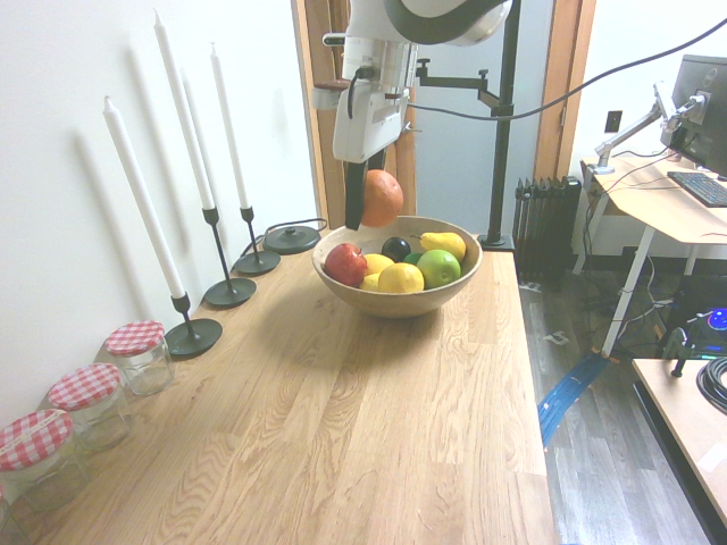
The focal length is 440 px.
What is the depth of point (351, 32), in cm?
48.3
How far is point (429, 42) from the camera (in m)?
0.395
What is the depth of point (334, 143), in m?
0.474
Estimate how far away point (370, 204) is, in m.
0.633
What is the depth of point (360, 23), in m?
0.473
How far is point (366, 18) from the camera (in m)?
0.469
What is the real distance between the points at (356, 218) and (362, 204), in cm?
2.3
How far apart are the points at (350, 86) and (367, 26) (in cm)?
8.2
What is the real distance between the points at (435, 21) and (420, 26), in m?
0.016
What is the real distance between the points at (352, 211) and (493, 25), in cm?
25.2
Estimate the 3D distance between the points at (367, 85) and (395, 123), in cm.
12.2
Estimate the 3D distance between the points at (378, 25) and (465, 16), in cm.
13.1
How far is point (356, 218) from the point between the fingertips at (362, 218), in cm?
4.4
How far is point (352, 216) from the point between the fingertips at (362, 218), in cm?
4.5
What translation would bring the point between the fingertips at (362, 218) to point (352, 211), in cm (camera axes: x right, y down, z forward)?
-1.3, -0.3, -4.7
